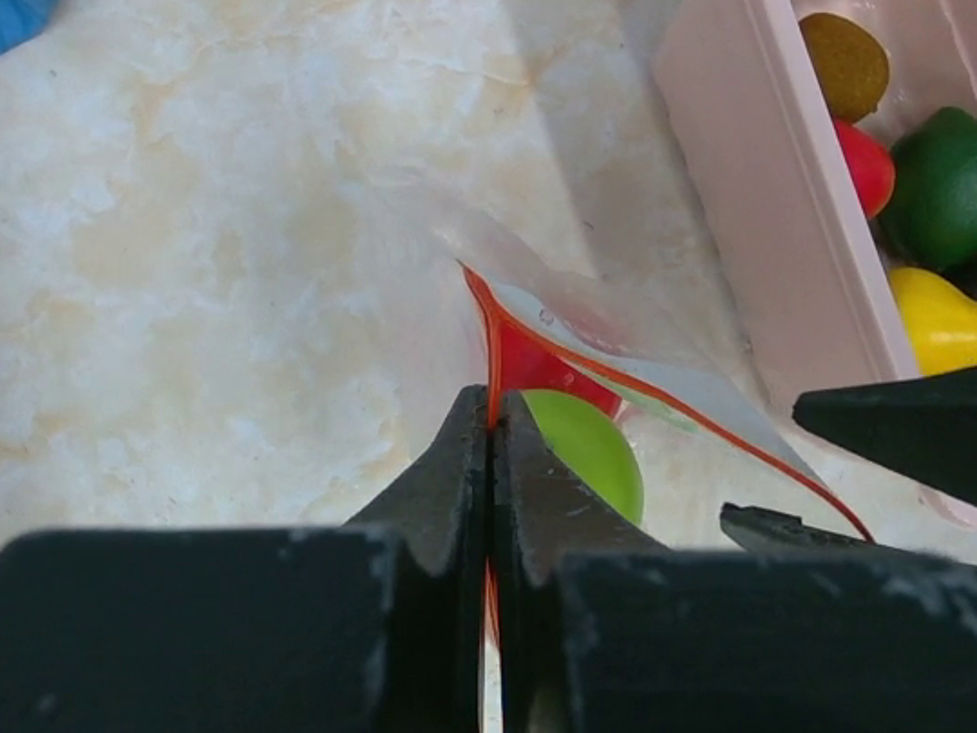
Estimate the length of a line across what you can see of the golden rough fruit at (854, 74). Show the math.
Real size ≈ 6.0 cm
Endpoints: (833, 14), (868, 113)
Size in the image = sqrt((868 - 833)^2 + (113 - 14)^2) = 105 px
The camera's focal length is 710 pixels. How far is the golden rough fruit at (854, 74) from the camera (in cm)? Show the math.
Depth = focal length * real size / size in the image = 710 * 6.0 / 105 = 40.6 cm
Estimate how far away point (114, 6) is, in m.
0.36
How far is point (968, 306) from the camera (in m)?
0.37
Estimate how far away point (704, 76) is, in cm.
35.0
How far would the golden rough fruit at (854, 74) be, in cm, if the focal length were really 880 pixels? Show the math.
Depth = focal length * real size / size in the image = 880 * 6.0 / 105 = 50.3 cm
